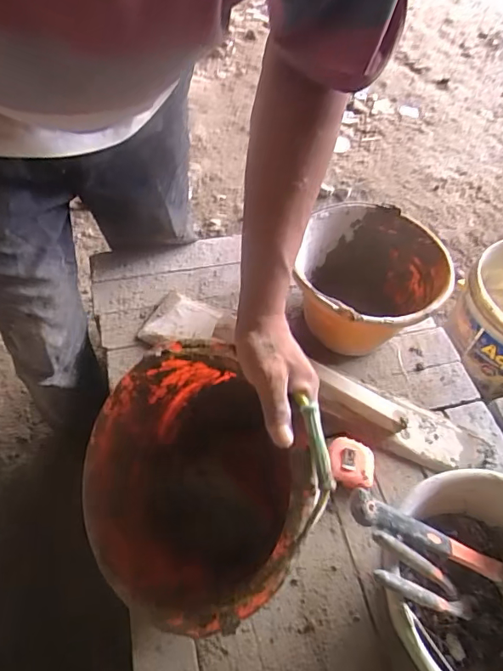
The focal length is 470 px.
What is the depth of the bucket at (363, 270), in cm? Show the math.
Endpoints: (294, 279), (455, 279)
Actual size ≈ 27.0 cm
Size in the image = 455 - 294 = 161 px
Distance from the camera = focal length · actual size / size in the image = 470 · 27.0 / 161 = 78.8 cm
